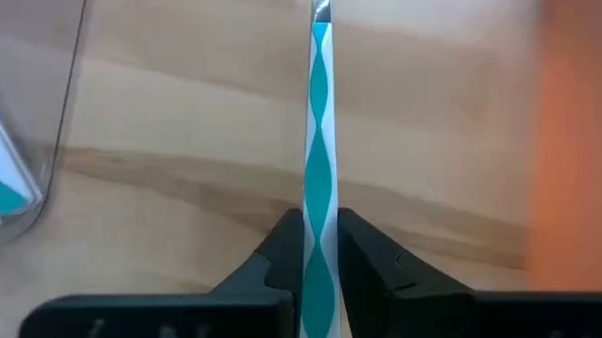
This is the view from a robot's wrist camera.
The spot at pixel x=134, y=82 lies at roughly 157 millimeters from the camera.
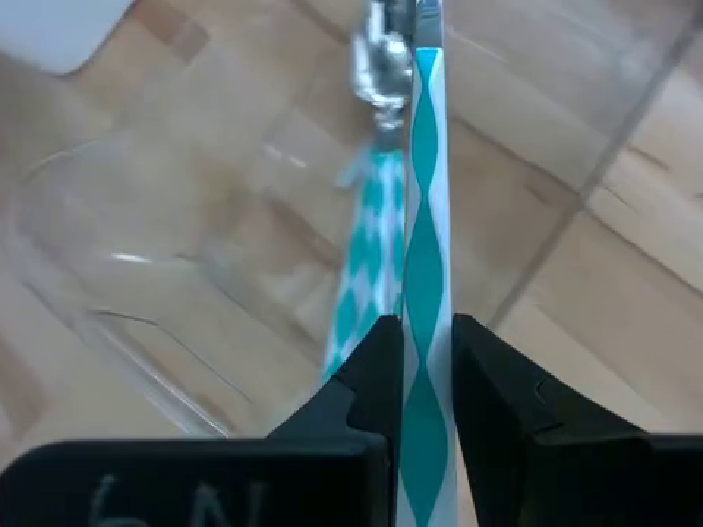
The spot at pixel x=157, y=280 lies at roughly 286 millimeters from the camera.
